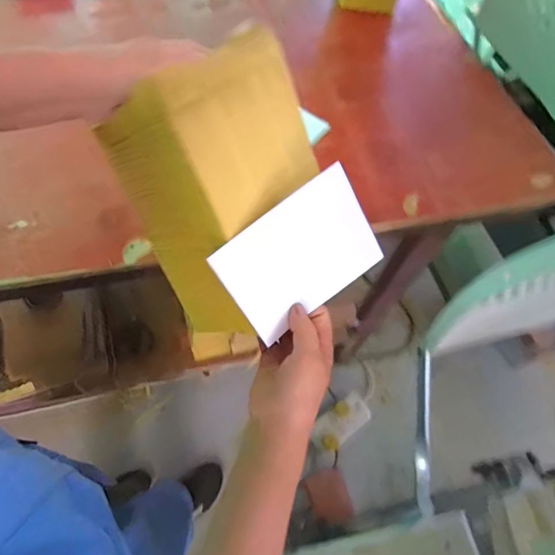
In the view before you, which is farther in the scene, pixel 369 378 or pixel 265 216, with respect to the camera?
pixel 369 378

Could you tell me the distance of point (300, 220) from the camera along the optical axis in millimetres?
364

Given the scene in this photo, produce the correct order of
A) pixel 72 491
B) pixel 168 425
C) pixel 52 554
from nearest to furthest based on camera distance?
pixel 52 554 → pixel 72 491 → pixel 168 425

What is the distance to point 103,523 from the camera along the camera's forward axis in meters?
0.286

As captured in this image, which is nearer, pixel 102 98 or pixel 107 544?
pixel 107 544

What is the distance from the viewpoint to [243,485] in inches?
13.07

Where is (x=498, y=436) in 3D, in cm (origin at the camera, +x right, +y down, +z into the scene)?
(83.7, 60.2, 154.0)

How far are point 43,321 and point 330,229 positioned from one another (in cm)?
78.9

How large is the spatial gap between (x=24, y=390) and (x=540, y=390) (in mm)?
1708

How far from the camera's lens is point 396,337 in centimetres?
137.5

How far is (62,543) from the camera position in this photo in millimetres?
235

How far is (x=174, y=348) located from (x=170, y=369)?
0.165ft

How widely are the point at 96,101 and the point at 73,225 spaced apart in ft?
0.845

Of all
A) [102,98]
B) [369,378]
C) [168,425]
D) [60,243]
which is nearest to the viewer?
[102,98]

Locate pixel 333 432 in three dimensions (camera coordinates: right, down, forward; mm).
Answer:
(174, 484, 1249)

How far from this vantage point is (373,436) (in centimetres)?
130.5

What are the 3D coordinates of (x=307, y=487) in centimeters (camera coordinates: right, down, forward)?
(7.7, 55.0, 104.2)

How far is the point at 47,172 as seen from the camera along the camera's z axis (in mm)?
578

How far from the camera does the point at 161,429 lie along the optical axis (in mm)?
1244

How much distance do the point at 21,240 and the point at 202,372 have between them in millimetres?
902

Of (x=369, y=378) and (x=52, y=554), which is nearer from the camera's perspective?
(x=52, y=554)

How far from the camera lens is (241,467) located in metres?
0.344

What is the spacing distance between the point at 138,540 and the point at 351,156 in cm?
63.3
